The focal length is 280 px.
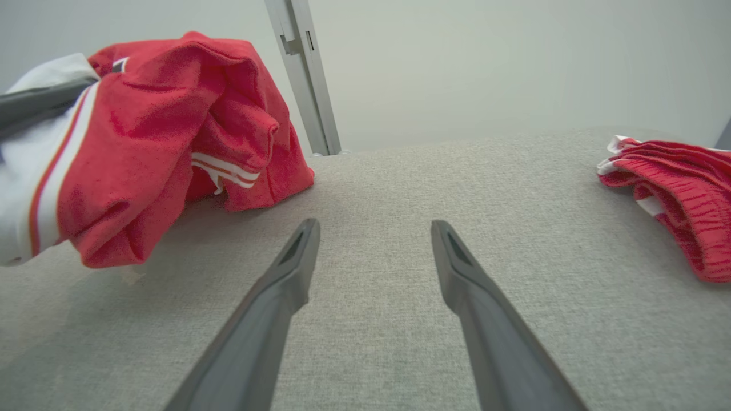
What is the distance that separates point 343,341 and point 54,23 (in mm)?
885

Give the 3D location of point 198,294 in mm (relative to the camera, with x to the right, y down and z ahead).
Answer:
(-125, 68, 210)

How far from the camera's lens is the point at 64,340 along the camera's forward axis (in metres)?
0.198

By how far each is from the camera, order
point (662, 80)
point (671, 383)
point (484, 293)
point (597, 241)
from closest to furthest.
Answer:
1. point (484, 293)
2. point (671, 383)
3. point (597, 241)
4. point (662, 80)

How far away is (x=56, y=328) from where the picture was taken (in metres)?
0.209

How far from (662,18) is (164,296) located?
87.1cm

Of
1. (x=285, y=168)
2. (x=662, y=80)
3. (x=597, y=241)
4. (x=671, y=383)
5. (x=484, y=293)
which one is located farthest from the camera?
(x=662, y=80)

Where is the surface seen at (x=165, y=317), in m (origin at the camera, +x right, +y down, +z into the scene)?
(-0.143, 0.081, 0.200)

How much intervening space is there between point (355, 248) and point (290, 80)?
514 millimetres

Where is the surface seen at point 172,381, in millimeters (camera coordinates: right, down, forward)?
(-114, 105, 163)

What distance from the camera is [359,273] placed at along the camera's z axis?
0.203 m

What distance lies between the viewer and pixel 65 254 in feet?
0.948

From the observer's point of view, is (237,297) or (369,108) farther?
(369,108)

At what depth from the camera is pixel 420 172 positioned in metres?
0.306

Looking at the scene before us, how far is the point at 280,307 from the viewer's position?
75 mm

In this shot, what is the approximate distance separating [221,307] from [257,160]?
0.108 m

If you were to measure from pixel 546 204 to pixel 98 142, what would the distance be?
30.3 cm

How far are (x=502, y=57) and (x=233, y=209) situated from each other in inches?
22.54

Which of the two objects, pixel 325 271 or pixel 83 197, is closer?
pixel 83 197

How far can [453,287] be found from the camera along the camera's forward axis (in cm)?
8.2

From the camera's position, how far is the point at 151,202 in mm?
155

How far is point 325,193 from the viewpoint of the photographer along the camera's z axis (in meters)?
0.295

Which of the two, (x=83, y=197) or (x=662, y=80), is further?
(x=662, y=80)
